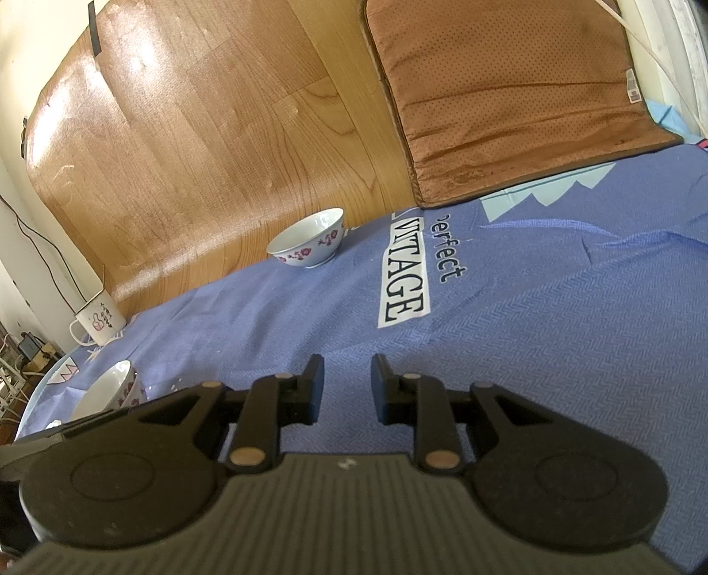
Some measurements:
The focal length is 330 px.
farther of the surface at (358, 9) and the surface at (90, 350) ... the surface at (90, 350)
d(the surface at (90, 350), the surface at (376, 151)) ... 629 mm
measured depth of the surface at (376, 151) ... 405 mm
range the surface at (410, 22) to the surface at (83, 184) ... 629 mm
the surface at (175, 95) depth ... 385 mm
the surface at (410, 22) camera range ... 287 mm
